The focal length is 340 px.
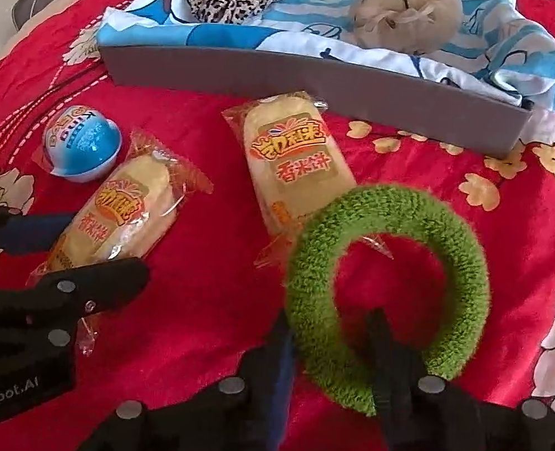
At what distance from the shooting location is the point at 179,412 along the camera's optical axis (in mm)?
73

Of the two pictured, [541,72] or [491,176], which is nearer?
[541,72]

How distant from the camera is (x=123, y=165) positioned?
16.3cm

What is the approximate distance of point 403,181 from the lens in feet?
0.519

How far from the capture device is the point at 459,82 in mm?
140

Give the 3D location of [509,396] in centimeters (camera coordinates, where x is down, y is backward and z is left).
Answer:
(6.4, -9.2, -8.2)

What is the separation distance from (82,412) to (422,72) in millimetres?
230

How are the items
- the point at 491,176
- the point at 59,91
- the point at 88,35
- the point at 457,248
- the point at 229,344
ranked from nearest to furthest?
the point at 457,248 → the point at 229,344 → the point at 491,176 → the point at 59,91 → the point at 88,35

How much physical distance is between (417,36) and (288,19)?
118 millimetres

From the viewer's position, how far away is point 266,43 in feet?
0.565

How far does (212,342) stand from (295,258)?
0.053 meters

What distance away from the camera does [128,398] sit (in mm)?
121

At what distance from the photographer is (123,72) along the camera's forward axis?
23.1cm

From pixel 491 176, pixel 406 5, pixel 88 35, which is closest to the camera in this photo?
pixel 491 176

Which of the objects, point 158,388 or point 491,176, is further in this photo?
point 491,176

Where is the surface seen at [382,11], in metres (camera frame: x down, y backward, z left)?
(-0.146, -0.190, -0.065)

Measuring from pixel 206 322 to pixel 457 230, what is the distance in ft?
0.337

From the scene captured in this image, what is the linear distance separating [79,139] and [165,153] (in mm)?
60

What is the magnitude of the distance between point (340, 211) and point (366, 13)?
6.64 inches

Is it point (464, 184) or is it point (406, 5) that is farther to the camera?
point (406, 5)

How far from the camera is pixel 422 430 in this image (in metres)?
0.061

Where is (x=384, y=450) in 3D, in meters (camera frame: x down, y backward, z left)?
(0.075, -0.092, -0.033)

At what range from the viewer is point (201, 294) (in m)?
0.142
